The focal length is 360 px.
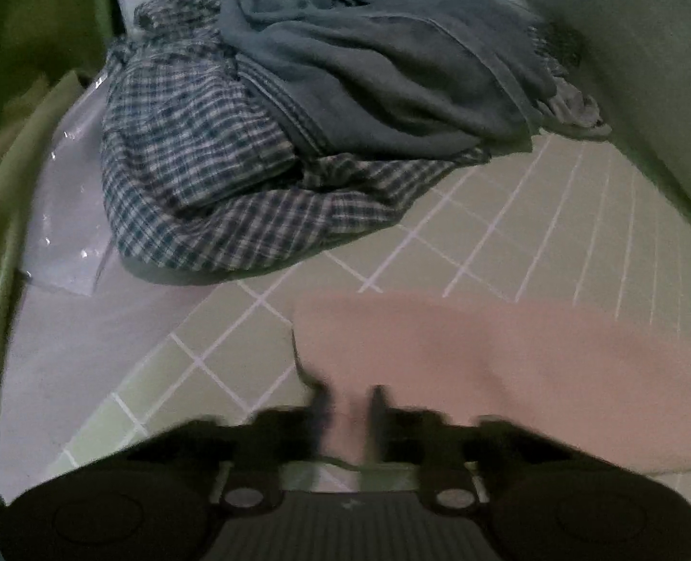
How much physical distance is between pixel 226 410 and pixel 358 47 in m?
0.255

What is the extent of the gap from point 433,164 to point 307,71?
10.7cm

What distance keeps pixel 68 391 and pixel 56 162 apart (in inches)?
7.07

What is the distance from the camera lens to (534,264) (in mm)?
217

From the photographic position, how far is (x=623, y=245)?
0.787ft

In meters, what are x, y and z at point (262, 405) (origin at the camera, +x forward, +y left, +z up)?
(0.158, 0.040, -0.059)

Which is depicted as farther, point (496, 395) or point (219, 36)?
point (219, 36)

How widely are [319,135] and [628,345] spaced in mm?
243

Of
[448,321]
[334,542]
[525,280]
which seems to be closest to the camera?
[334,542]

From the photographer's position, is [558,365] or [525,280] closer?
[558,365]

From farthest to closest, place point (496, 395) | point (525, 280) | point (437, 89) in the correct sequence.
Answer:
point (437, 89) → point (525, 280) → point (496, 395)

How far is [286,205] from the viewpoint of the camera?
20.2 cm

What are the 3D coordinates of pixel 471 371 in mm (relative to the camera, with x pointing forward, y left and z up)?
(167, -63, -45)

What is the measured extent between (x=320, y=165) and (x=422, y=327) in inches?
4.49

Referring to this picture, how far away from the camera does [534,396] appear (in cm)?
16.0

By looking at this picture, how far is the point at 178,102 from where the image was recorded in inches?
7.85

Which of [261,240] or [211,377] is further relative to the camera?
[261,240]

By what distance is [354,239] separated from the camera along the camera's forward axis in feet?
0.699

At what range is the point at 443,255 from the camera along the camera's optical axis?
0.213m

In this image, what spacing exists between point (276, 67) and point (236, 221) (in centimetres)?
11.6

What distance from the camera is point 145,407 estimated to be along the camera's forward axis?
0.151 metres

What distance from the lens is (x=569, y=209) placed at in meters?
0.252

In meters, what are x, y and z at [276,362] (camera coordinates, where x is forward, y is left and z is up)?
(0.170, 0.034, -0.040)
